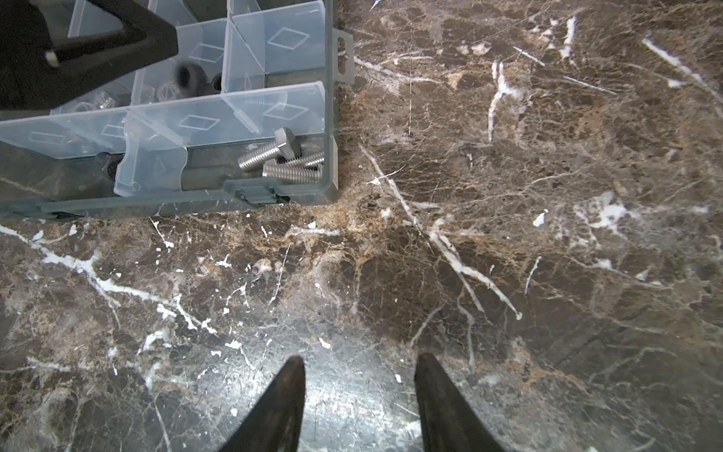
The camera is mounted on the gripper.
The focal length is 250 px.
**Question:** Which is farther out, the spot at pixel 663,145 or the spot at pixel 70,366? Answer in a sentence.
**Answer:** Comparing how far the spot at pixel 663,145 and the spot at pixel 70,366 are from the camera, the farther is the spot at pixel 70,366.

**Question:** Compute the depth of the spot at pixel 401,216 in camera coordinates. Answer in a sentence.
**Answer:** From where the picture was taken, the spot at pixel 401,216 is about 20.2 cm away.

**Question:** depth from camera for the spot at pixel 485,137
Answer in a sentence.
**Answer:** The spot at pixel 485,137 lies at roughly 20.5 cm from the camera.

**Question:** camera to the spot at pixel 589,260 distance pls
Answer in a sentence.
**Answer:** The depth of the spot at pixel 589,260 is 17.7 cm.

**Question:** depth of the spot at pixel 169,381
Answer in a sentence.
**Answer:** The estimated depth of the spot at pixel 169,381 from the camera is 20.1 cm.

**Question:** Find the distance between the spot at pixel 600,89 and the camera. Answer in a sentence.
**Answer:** The spot at pixel 600,89 is at a depth of 20.1 cm.

